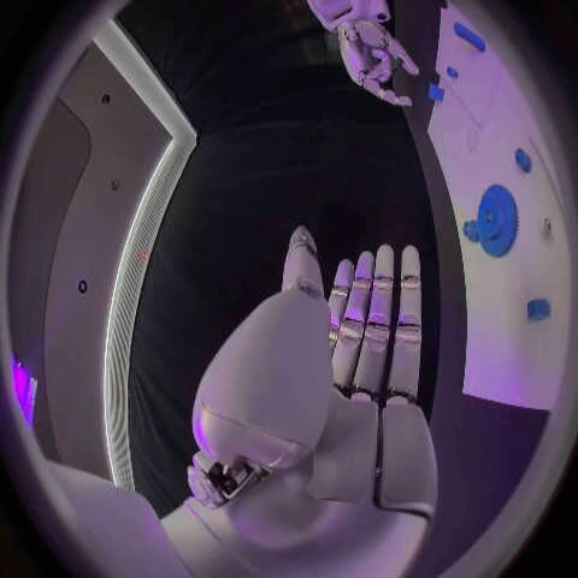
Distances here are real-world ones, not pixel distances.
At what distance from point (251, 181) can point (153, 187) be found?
756mm

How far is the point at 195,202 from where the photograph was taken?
2.617 ft

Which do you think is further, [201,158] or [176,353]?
[201,158]

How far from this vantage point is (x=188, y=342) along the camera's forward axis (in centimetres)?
59.4

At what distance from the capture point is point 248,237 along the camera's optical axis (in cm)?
64.2

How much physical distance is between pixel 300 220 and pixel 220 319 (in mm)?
424

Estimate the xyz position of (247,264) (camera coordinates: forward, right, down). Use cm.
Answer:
(61.3, -17.1, -7.5)

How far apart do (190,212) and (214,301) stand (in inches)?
19.73

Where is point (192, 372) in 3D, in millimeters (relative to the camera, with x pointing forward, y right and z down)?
(563, -407, 273)

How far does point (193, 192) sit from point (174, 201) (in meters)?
0.19

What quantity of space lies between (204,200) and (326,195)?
2.156ft

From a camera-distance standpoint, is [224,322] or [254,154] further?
[254,154]

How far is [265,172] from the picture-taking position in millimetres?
721

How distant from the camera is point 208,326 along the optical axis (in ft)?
1.93

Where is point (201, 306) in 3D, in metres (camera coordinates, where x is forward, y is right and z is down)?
(0.616, -0.373, 0.058)

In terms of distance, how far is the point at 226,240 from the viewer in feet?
2.19

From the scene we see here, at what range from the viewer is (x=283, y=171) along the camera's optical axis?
2.269 feet

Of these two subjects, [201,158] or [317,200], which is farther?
[201,158]

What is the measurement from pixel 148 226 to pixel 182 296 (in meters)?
0.56

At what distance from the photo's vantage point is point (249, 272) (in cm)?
60.1

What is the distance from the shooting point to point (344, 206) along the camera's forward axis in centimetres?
56.8
